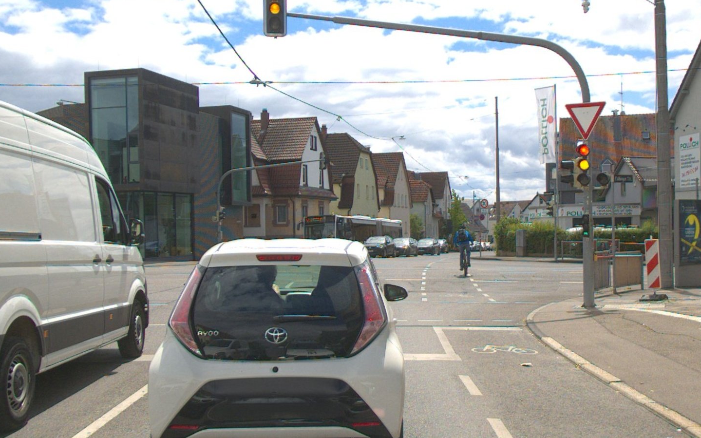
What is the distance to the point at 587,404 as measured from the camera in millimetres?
7120

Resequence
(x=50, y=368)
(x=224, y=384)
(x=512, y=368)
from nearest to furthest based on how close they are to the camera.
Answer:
(x=224, y=384) < (x=50, y=368) < (x=512, y=368)

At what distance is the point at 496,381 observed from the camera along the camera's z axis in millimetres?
8286

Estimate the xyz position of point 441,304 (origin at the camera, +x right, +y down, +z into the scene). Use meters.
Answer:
(2.01, 1.80, 17.34)

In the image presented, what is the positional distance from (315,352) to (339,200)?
70.7m

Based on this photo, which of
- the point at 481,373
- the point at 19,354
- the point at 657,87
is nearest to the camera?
the point at 19,354

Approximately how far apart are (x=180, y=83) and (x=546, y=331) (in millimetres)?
37197

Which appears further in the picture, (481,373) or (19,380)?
(481,373)

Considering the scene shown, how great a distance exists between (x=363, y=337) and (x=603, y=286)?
16.3 meters

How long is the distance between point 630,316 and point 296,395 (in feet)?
32.7

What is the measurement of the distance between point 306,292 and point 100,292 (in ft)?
13.5

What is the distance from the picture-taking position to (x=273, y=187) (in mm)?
62609

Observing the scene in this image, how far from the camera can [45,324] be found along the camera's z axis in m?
6.85

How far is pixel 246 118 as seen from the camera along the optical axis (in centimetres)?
5470

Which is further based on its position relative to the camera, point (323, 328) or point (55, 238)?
point (55, 238)

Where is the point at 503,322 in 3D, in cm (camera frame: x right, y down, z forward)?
(274, 177, 1395)

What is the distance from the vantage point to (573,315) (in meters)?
14.0

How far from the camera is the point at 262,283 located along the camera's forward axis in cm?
576

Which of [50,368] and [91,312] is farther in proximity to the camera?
[91,312]

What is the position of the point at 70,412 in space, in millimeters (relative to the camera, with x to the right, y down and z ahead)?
(-2439, 1615, 6993)

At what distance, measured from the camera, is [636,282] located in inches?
869

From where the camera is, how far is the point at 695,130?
47.0m

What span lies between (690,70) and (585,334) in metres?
40.4
